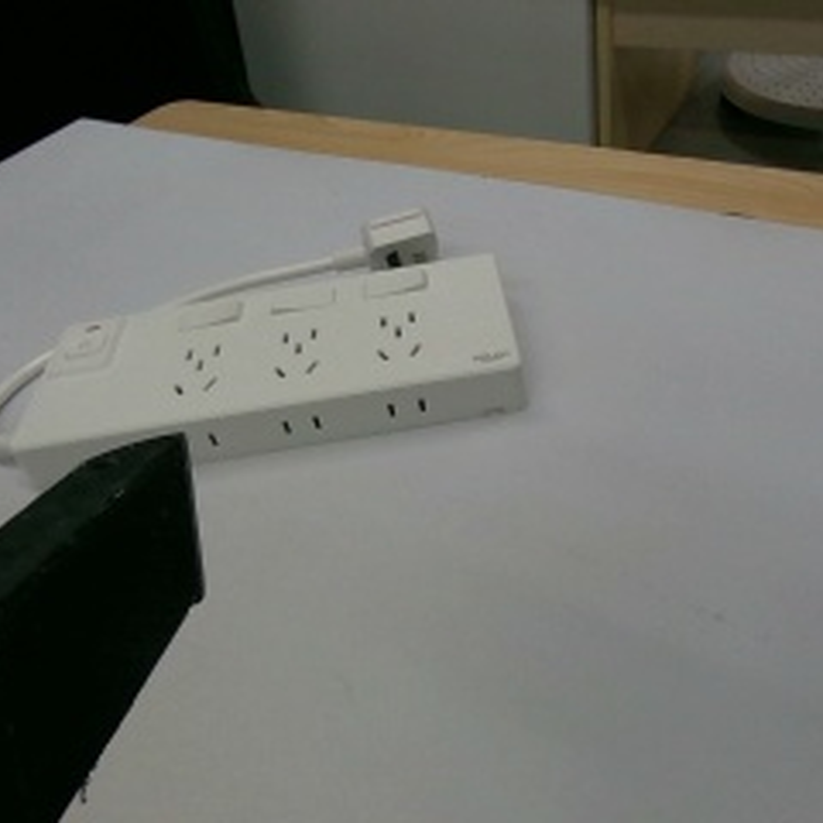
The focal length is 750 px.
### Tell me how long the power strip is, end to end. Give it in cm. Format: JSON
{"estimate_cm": 21.1}

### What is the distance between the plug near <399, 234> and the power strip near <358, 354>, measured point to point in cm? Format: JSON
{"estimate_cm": 8.4}

